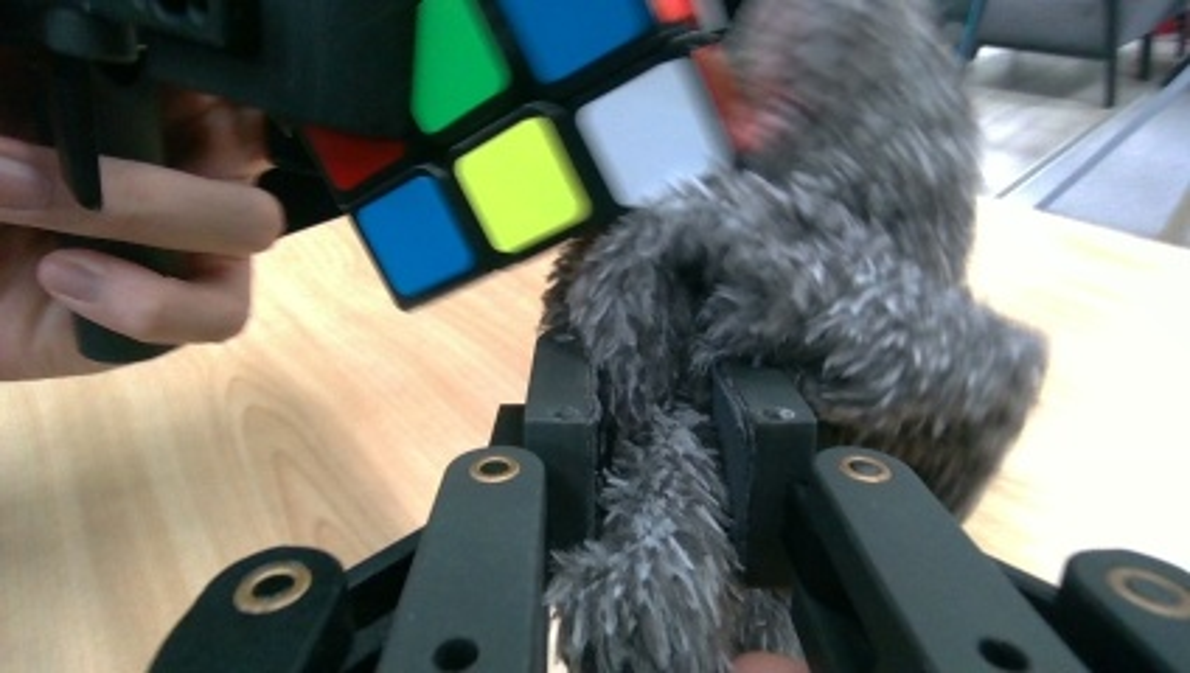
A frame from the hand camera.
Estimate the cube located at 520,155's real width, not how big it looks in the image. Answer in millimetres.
16 mm
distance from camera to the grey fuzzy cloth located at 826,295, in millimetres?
102 mm
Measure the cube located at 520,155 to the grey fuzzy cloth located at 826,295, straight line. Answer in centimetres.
5.6 cm
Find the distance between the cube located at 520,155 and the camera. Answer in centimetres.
8.2 cm
